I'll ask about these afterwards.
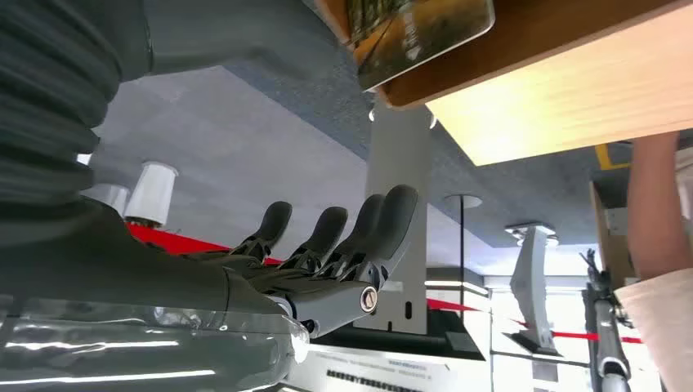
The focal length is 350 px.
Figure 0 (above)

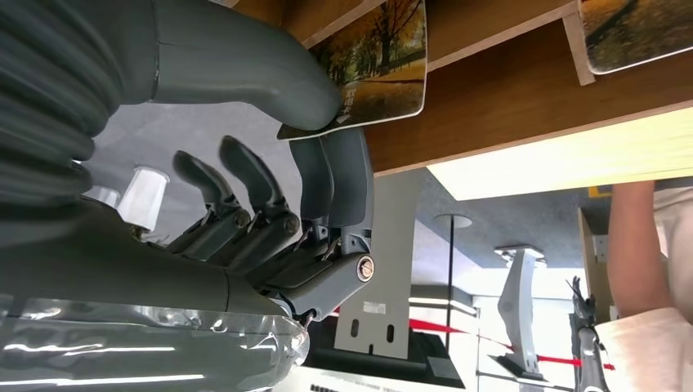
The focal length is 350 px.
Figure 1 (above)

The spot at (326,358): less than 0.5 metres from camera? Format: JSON {"answer": false}
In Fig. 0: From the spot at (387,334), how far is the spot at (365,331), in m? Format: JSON {"answer_m": 0.042}
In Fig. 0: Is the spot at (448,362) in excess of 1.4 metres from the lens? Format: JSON {"answer": false}
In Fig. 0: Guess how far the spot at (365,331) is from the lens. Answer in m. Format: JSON {"answer_m": 0.690}
